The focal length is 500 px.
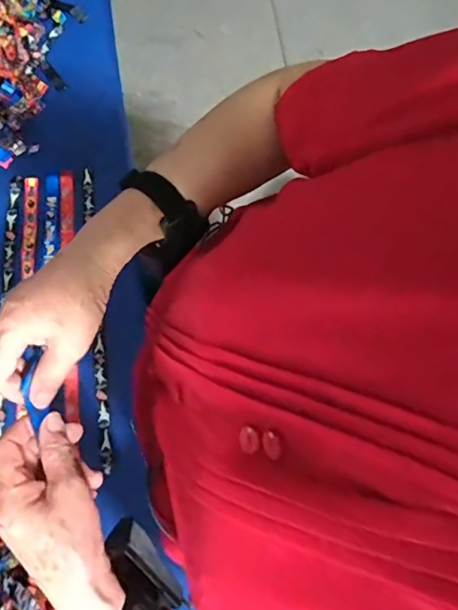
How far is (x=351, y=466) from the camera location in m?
0.241

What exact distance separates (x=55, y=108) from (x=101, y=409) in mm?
489

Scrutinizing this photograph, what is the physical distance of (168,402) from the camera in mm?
374

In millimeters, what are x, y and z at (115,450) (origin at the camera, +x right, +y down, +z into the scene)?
(-171, 190, 760)

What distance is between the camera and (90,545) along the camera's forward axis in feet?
1.301

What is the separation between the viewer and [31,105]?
2.450 feet

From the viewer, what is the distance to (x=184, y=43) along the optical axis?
1.522 meters

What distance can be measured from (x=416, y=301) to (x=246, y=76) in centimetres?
157.7

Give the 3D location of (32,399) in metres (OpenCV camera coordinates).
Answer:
(-0.162, 0.071, 0.410)

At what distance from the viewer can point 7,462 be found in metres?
0.403

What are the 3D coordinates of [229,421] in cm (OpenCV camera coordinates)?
(-0.5, 5.5, 29.2)

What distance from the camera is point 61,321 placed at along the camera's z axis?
37.8 centimetres

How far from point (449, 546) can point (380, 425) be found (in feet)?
0.132

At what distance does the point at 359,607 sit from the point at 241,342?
109 millimetres

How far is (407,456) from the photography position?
22.6cm

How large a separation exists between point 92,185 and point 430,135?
62.7 cm

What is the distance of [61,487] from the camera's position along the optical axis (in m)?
0.404
